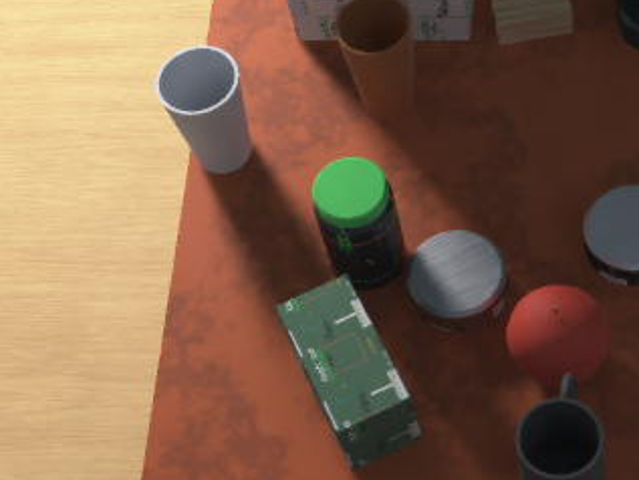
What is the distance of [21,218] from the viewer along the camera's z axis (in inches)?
89.77

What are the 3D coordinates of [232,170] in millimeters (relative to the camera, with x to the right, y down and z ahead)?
(-79, -64, 1479)

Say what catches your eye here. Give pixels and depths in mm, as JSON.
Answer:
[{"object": "block", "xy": [533, 13], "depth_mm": 1480}, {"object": "cup", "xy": [200, 89], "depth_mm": 1458}]

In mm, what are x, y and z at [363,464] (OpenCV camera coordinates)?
(36, 183, 1307)

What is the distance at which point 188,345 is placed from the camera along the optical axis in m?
1.395

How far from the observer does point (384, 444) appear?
129.2 cm

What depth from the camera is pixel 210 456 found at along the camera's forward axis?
1.338 meters

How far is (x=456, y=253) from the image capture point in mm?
1357

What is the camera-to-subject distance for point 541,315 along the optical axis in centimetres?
126.9

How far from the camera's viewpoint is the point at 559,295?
4.189 feet

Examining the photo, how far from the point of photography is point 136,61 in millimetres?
2391
